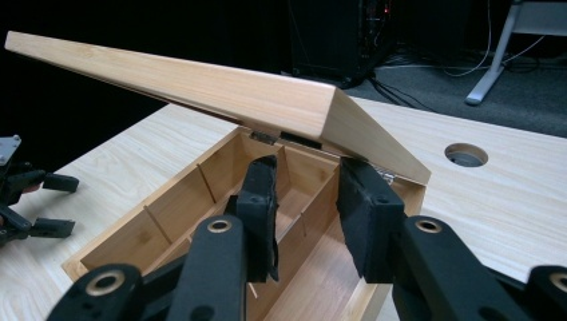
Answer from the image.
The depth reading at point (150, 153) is 489 millimeters.
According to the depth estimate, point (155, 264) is 308 millimeters from the camera.
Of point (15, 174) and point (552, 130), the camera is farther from point (552, 130).
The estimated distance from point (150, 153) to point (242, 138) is 217 millimeters.
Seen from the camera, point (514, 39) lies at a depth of 1689 millimeters.
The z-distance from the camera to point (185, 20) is 1287 millimeters.
